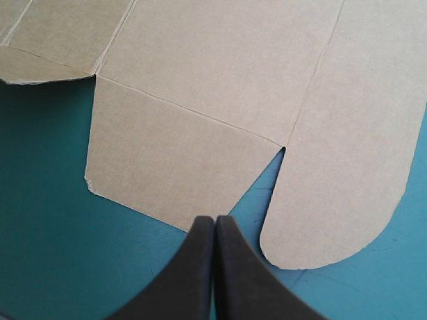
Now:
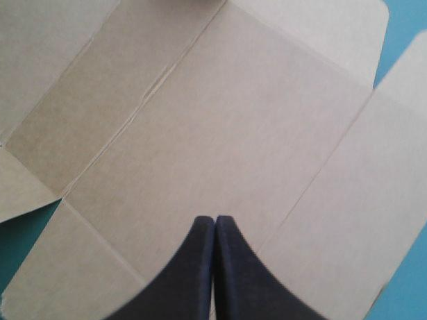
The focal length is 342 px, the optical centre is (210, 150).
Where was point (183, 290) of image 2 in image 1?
on the gripper
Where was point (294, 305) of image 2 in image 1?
on the gripper
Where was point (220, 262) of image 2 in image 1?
on the gripper
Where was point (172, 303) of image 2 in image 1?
on the gripper
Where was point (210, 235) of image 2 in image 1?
on the gripper
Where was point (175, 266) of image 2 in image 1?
on the gripper
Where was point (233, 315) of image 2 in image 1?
on the gripper
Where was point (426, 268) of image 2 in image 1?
out of view
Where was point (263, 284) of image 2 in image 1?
on the gripper
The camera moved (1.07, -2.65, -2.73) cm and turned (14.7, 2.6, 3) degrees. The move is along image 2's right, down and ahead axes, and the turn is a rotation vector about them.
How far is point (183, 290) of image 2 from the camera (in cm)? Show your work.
Same point in image 1: it moves with the camera, so can't triangulate
Depth ≈ 7.4 cm
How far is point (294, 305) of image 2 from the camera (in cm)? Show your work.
Same point in image 1: it moves with the camera, so can't triangulate
Depth ≈ 7.0 cm
